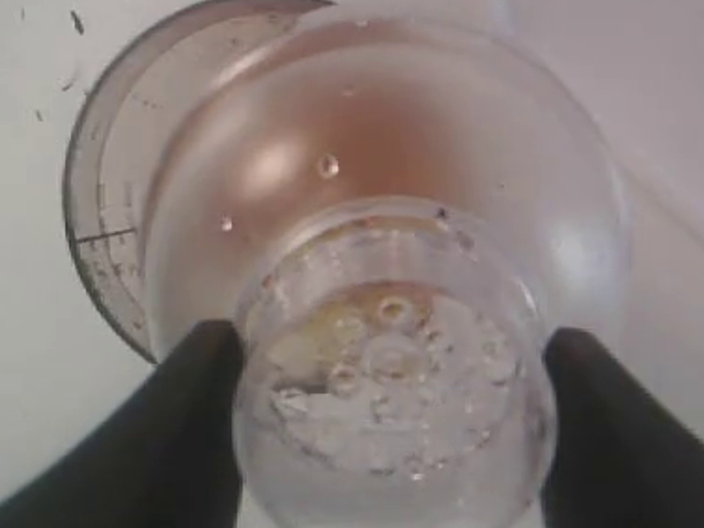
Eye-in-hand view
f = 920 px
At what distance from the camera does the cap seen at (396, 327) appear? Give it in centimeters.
10.7

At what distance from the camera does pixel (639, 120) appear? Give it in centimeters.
32.2

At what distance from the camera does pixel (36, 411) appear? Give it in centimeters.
34.7

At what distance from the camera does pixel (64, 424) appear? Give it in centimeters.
34.6

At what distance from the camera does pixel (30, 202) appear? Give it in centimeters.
34.2

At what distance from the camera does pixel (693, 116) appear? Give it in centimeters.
32.0

